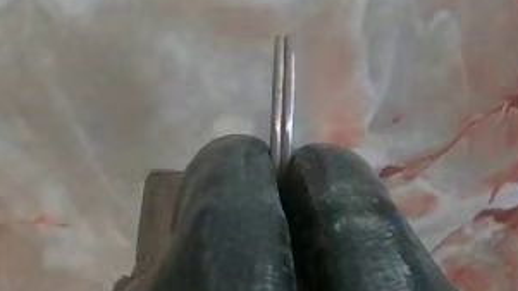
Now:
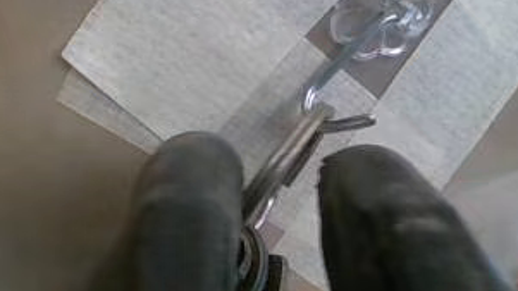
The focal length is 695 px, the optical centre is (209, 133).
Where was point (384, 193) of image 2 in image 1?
on the gripper
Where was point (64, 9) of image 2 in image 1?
out of view
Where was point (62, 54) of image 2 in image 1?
out of view
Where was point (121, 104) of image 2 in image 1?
out of view
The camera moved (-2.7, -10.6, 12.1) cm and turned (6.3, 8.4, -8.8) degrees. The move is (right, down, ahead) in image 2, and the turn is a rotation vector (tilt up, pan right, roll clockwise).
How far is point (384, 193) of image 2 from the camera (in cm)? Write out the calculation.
Match in image 1: it moves with the camera, so can't triangulate
Estimated depth ≈ 8.6 cm
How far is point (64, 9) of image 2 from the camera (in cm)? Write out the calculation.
Match in image 1: out of view, so can't triangulate
Estimated depth ≈ 9.8 cm
